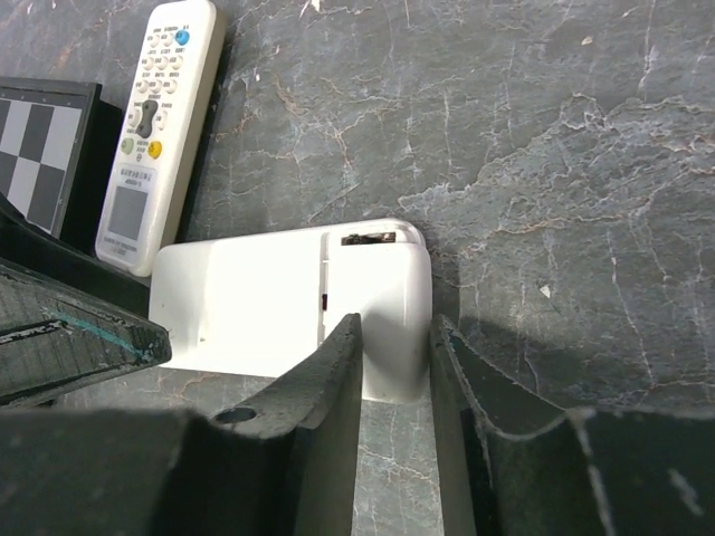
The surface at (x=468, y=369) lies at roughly 3.8 in from the camera.
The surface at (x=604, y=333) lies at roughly 4.9 in from the camera.
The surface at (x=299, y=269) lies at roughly 6.8 in from the camera.
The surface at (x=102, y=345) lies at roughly 7.0 in from the camera.
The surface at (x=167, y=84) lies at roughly 9.0 in from the camera.
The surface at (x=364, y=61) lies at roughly 7.5 in from the camera.
